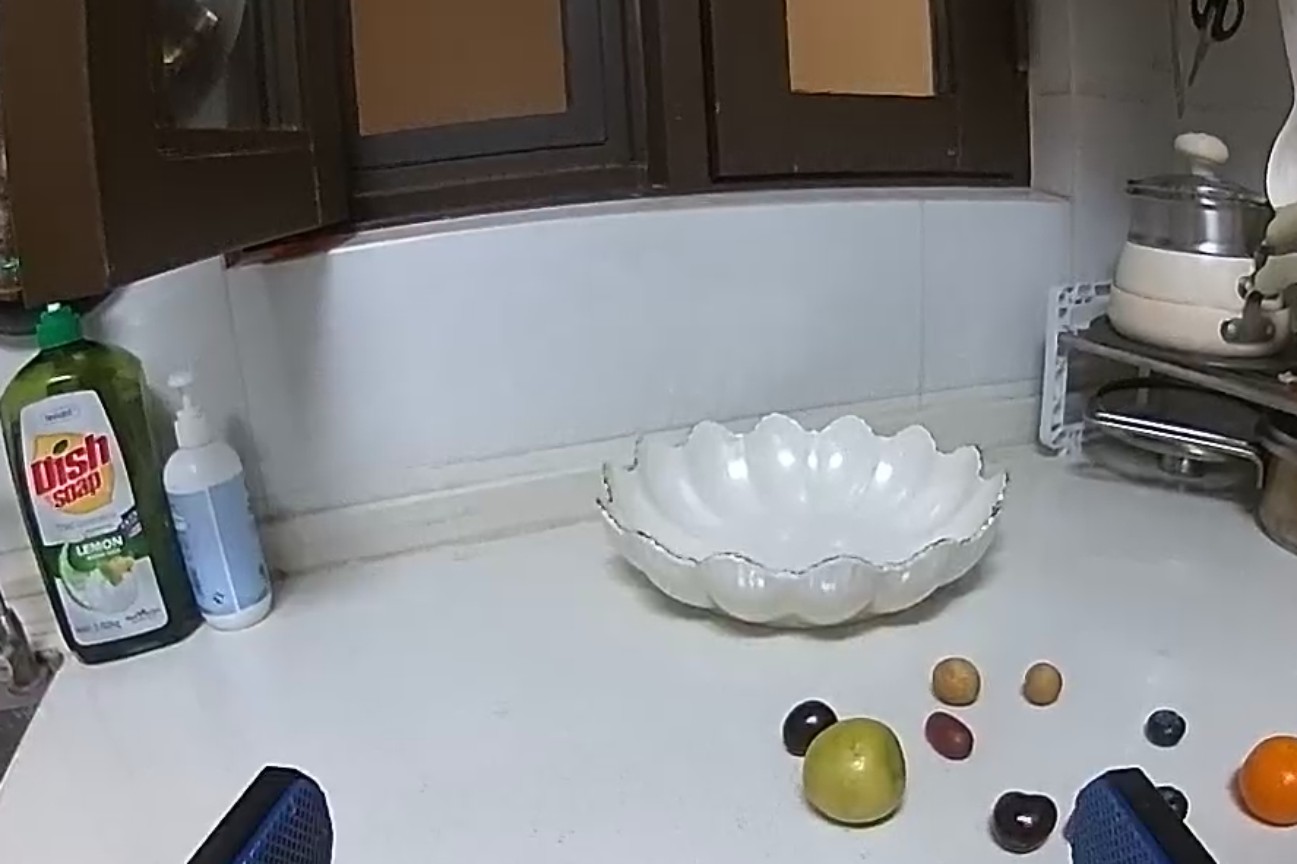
Operator: Is the dish soap bottle at pixel column 92, row 500 farther from the camera than the green apple at pixel column 853, row 769, or is it the other way around?
Robot: the dish soap bottle
Operator: Estimate the green apple at pixel column 853, row 769's real width, not how big it looks in the image. (Unit: centimeters) A rough figure will do.
Robot: 5 cm
Operator: What's the z-distance of the pump bottle at pixel column 215, row 512 from the camera, in centimeters? A rough figure will do.
Robot: 56 cm
Operator: From the pump bottle at pixel column 215, row 512, how far is the empty white scalloped bowl at pixel column 802, row 500, in centimeters? A rough figure will do.
Robot: 45 cm
